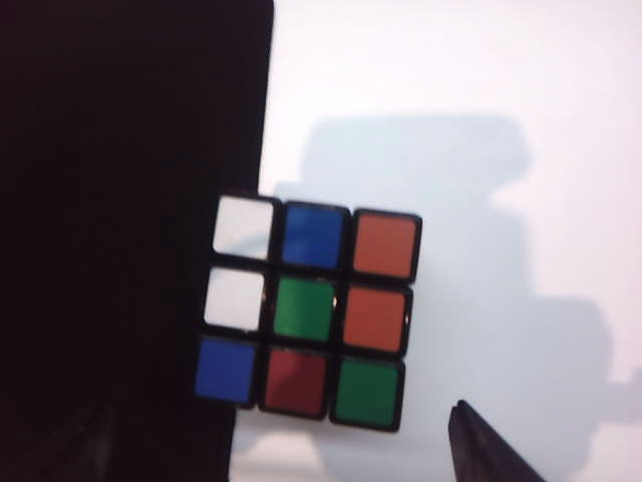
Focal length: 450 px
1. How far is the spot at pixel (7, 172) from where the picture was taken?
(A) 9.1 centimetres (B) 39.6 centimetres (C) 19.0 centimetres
C
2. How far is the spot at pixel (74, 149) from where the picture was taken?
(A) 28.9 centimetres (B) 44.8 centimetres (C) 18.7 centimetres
C
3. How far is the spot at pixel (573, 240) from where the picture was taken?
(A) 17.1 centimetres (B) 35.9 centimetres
A
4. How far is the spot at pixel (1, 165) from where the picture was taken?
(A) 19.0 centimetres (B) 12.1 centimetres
A
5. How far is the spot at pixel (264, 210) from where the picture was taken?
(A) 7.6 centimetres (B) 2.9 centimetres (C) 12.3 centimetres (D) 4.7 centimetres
C
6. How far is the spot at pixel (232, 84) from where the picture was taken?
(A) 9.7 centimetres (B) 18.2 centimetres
B
